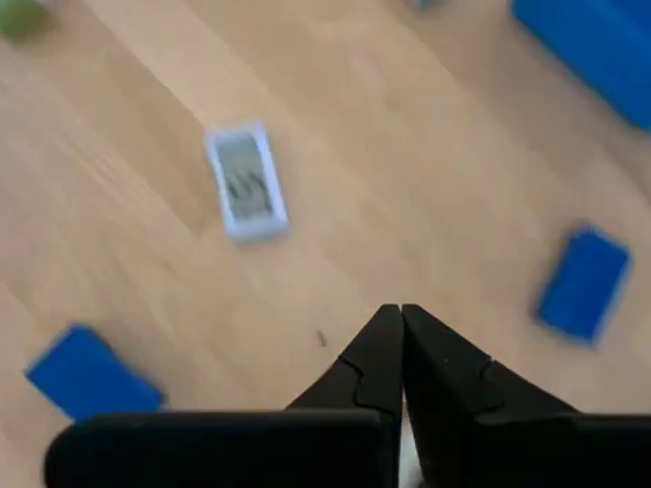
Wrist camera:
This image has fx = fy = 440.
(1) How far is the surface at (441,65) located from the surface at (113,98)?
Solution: 20.8 centimeters
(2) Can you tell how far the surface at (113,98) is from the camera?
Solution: 27.8 centimeters
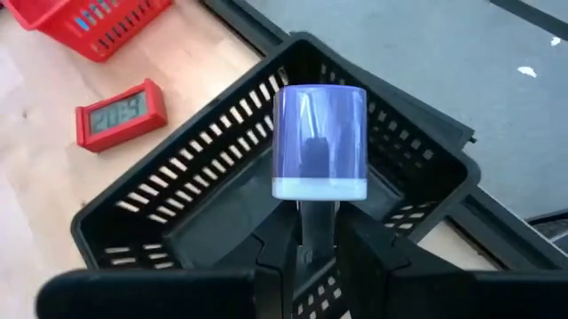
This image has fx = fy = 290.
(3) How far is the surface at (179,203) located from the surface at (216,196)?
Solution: 2.1 centimeters
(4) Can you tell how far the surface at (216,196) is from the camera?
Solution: 17.1 centimeters
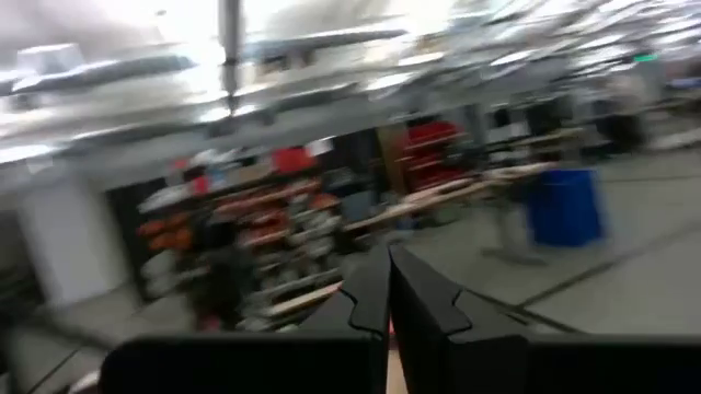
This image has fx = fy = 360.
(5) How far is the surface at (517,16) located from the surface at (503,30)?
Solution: 21.8 centimeters
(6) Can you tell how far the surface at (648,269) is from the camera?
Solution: 206.4 centimeters
